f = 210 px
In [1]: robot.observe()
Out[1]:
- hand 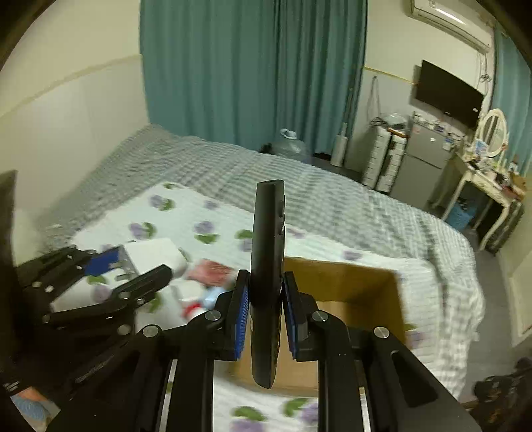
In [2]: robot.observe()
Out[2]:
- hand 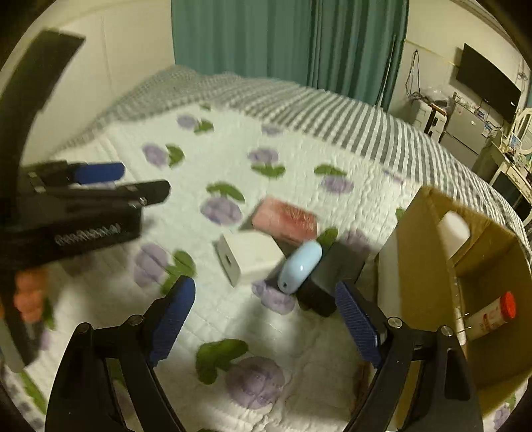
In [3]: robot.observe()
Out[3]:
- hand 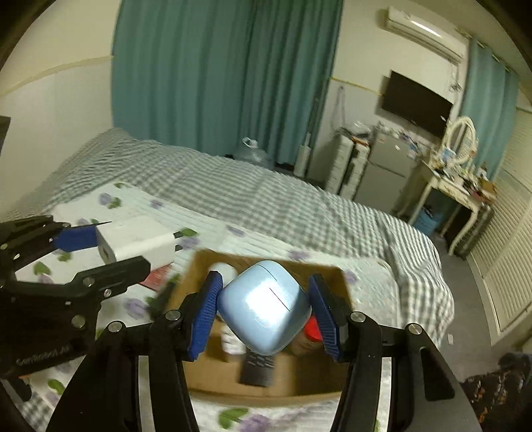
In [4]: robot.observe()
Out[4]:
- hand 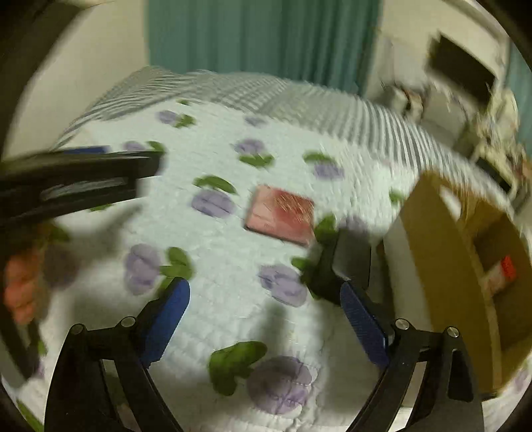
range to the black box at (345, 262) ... 168 mm
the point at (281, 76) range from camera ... 1823 mm
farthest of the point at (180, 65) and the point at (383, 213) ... the point at (180, 65)
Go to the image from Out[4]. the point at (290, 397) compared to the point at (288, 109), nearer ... the point at (290, 397)
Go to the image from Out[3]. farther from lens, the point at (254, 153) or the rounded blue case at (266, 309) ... the point at (254, 153)
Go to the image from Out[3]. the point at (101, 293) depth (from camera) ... 79 mm
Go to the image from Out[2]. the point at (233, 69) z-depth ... 1054 mm
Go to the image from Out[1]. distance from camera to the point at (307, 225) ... 470 mm
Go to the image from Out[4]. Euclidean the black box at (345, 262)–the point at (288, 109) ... 317 mm
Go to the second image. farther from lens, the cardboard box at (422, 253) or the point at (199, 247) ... the point at (199, 247)
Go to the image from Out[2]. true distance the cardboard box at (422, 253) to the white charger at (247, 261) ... 140 mm
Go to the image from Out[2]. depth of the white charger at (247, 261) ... 177 mm
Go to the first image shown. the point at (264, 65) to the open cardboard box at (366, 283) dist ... 2121 mm
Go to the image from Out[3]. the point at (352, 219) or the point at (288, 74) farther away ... the point at (288, 74)
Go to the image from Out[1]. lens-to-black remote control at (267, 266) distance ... 104 mm
